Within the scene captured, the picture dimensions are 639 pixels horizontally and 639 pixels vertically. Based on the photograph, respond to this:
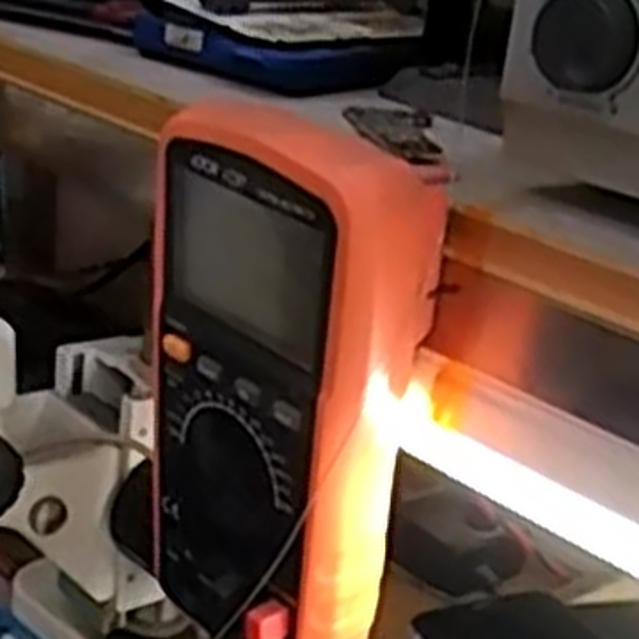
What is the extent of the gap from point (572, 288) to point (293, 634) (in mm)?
142

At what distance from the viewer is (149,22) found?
20.52 inches

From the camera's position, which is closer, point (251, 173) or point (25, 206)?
point (251, 173)

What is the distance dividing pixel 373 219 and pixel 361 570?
0.118 metres

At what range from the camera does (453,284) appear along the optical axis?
1.260 ft

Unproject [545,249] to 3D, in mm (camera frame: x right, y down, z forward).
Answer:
(62, -19, 354)

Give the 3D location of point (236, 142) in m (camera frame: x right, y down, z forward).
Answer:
(-0.023, -0.050, 0.368)

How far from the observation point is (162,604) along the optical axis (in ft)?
1.942

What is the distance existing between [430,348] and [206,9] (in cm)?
19.2

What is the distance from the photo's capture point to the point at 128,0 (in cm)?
55.3

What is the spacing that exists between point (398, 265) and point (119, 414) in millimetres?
210

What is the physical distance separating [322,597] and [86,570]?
0.171 m

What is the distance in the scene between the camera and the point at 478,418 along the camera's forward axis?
0.387 meters

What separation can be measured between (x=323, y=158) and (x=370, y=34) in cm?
19.2

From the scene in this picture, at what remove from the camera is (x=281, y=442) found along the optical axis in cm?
38.0

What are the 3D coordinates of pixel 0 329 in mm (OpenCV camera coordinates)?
(-109, 3, 438)

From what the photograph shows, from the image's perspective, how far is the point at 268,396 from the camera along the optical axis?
0.380 meters

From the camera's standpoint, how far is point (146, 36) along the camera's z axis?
20.67 inches

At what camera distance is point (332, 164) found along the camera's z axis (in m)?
0.345

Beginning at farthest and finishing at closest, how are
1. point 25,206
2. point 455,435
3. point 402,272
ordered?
point 25,206, point 455,435, point 402,272

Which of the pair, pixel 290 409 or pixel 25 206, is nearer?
pixel 290 409

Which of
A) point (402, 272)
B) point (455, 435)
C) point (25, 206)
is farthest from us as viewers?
point (25, 206)
